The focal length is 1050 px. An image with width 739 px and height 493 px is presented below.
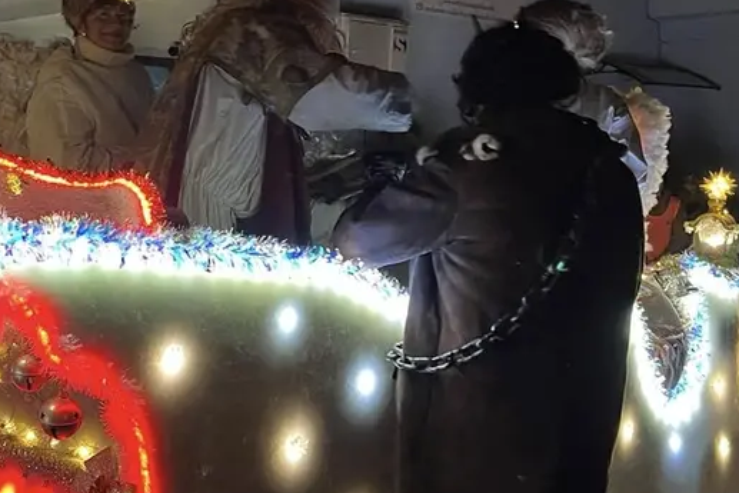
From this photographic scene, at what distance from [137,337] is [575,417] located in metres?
0.88

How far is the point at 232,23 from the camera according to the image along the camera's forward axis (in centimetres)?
229

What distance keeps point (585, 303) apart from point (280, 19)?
2.84 ft

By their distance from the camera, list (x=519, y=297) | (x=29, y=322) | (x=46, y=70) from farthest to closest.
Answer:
(x=46, y=70), (x=519, y=297), (x=29, y=322)

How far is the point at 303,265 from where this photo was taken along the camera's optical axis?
2065mm

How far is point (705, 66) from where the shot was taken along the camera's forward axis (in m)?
3.87

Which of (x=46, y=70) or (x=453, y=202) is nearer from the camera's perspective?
(x=453, y=202)

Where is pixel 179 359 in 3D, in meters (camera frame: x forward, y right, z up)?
(1.86, -0.34, -0.20)

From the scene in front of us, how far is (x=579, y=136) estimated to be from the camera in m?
2.07

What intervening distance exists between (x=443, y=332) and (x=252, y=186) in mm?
610

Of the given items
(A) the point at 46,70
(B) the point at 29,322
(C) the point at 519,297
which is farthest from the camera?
(A) the point at 46,70

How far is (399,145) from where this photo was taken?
7.93 feet

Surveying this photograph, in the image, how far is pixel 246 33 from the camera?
2272mm

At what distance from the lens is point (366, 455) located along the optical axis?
7.32 ft

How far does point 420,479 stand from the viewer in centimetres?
213

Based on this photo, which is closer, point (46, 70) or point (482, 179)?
point (482, 179)

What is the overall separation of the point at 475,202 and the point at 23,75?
1540mm

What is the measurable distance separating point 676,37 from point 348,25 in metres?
1.14

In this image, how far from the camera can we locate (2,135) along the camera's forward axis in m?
2.94

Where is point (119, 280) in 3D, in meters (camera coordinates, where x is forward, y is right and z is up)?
(1.79, -0.43, -0.06)

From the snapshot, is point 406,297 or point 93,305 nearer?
point 93,305

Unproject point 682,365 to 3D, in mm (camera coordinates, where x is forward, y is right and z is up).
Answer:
(3171, 862, -328)

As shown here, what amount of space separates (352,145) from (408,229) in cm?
78
